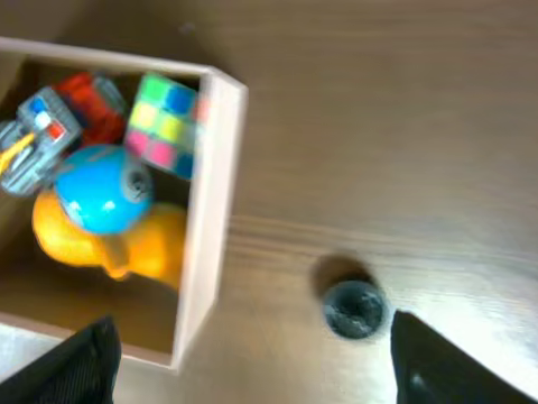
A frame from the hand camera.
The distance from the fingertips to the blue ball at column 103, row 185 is 0.169 m.
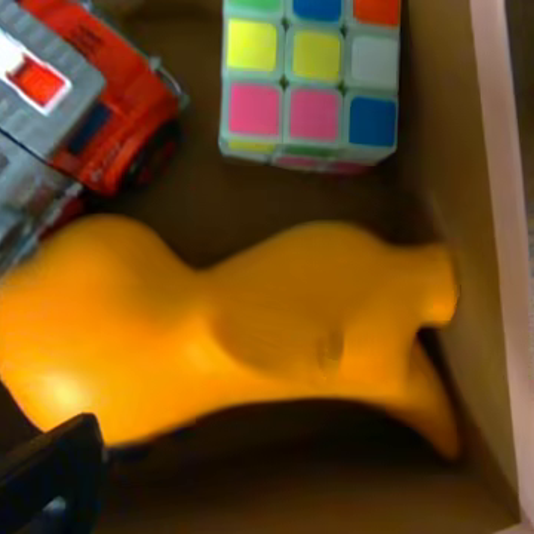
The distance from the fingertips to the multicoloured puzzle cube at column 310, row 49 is 0.117 m.
